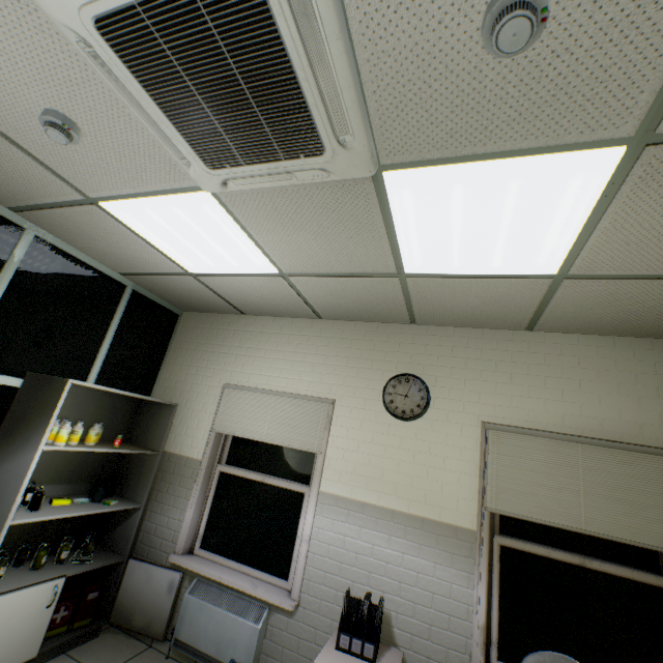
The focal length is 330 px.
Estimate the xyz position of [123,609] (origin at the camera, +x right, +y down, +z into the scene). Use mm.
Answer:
(-1932, 2588, 3084)

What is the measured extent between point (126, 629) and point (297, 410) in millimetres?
2587

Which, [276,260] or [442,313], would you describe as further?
[442,313]

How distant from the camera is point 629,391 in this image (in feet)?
8.55

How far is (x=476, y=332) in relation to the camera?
10.3 ft

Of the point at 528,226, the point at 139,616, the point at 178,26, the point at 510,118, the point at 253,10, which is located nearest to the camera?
the point at 253,10

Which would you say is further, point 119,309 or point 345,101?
point 119,309

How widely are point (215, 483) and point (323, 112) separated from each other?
11.6 ft

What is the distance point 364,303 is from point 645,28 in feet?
7.47

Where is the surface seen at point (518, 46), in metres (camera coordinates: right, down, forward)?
(0.54, -0.83, 0.96)

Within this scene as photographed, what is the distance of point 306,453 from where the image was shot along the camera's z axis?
3.41 m

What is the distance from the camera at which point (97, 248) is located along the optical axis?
3.01m

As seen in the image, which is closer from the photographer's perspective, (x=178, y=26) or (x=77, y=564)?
(x=178, y=26)

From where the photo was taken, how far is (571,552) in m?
2.50

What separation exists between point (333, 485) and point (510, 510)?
56.9 inches

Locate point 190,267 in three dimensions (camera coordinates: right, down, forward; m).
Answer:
(-1.30, -0.58, 3.04)

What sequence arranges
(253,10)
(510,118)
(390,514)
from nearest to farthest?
(253,10)
(510,118)
(390,514)

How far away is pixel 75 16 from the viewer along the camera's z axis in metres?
1.12

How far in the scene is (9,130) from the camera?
179 cm

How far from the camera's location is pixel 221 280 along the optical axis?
317 centimetres

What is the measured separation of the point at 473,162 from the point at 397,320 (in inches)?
77.0

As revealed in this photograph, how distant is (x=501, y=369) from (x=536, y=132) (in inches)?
84.2

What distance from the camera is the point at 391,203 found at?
178 cm
